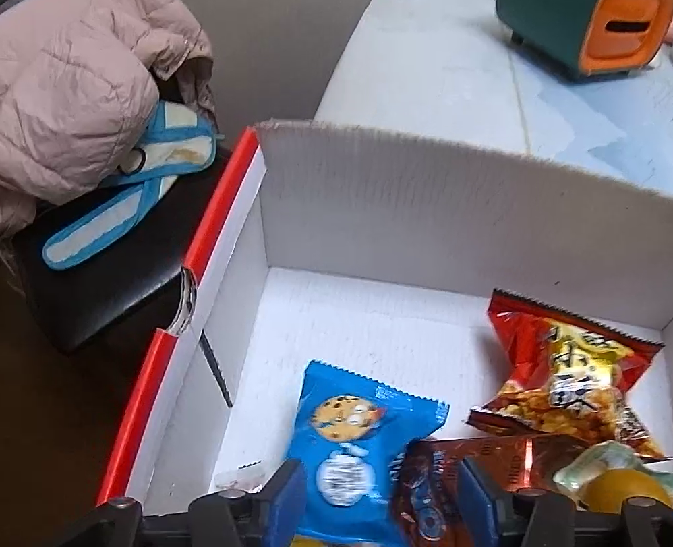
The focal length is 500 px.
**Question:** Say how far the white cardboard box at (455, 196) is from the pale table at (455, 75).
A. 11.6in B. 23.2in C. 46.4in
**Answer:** A. 11.6in

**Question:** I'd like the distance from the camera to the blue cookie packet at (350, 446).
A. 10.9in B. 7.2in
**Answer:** B. 7.2in

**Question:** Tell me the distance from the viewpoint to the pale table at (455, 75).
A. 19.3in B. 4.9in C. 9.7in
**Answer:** A. 19.3in

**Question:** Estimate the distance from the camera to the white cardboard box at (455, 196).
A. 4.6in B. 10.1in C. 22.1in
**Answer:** B. 10.1in

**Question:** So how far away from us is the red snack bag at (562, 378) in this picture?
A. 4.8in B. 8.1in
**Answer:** B. 8.1in

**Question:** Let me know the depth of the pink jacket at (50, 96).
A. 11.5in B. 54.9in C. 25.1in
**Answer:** C. 25.1in

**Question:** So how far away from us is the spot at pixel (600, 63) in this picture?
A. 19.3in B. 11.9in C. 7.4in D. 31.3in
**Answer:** A. 19.3in

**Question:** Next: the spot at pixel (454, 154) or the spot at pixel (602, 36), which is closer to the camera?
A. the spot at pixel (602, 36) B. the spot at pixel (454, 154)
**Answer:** B. the spot at pixel (454, 154)

